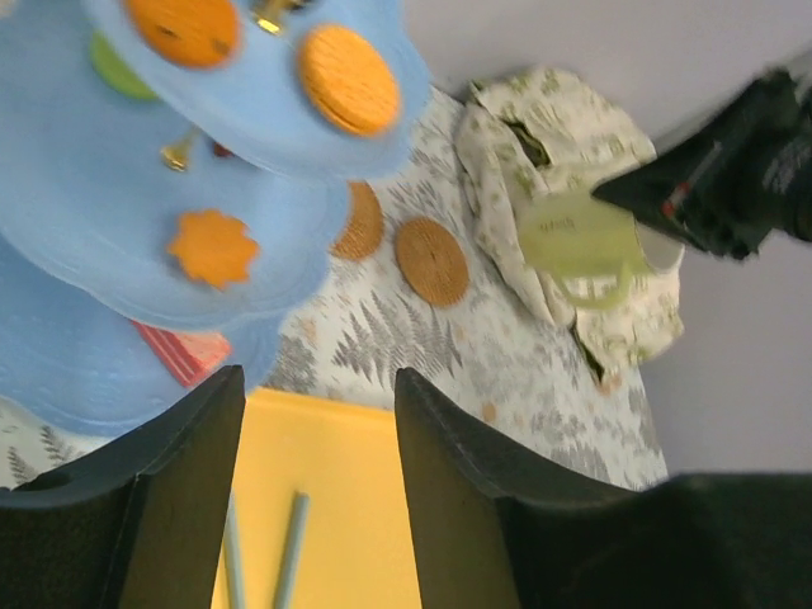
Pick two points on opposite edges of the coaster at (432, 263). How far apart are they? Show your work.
Real span ≈ 9.5 cm
Edge pixels: (411, 220), (453, 304)
Span in pixels = √((453 − 411)² + (304 − 220)²) = 94 px
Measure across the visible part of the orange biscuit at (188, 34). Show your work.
Real span ≈ 3.5 cm
Edge pixels: (140, 34), (239, 34)
Span in pixels = 239 − 140 = 99 px
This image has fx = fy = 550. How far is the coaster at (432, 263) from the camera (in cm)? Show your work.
Distance = focal length × real span ÷ span in pixels = 550 × 9.5 ÷ 94 = 55.6 cm
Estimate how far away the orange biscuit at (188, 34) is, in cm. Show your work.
Distance = focal length × real span ÷ span in pixels = 550 × 3.5 ÷ 99 = 19.4 cm
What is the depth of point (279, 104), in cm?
20.5
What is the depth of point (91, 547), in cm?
5.4
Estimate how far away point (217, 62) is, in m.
0.189
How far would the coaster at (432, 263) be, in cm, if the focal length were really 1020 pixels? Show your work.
Distance = focal length × real span ÷ span in pixels = 1020 × 9.5 ÷ 94 = 103.1 cm
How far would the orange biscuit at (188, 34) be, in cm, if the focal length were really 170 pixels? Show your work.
Distance = focal length × real span ÷ span in pixels = 170 × 3.5 ÷ 99 = 6.0 cm
